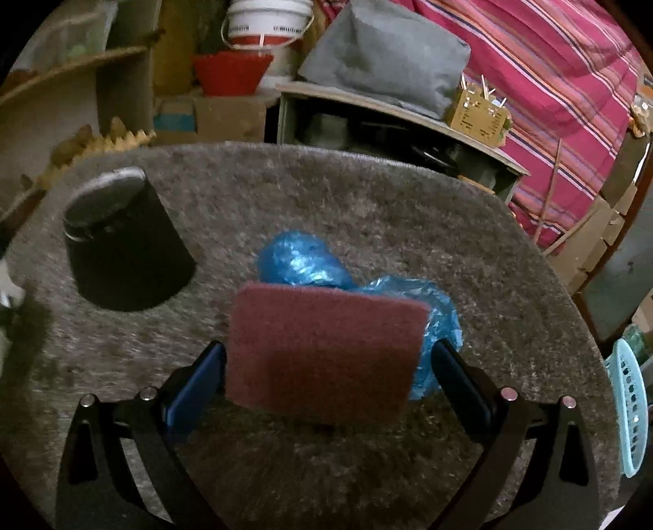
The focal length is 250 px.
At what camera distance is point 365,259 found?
18.9cm

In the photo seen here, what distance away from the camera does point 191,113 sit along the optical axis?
0.47 metres

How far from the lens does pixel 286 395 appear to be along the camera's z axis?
0.09 m

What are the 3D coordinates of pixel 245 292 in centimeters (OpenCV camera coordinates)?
(-3.4, 1.0, 10.2)

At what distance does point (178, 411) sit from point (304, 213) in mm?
183

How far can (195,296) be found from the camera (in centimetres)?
14.0

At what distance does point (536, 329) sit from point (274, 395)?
0.23 m

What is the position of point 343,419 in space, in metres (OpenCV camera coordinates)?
(0.007, 0.065, 0.093)

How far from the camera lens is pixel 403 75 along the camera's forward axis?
1.725 feet

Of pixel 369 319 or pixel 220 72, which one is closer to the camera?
pixel 369 319

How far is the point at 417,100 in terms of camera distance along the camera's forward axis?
0.57m

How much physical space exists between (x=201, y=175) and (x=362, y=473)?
27.7cm

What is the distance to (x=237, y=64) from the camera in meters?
0.44

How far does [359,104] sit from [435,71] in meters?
0.26

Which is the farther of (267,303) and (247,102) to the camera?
(247,102)

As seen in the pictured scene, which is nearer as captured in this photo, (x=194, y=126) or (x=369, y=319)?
(x=369, y=319)

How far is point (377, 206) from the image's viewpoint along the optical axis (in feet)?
0.81
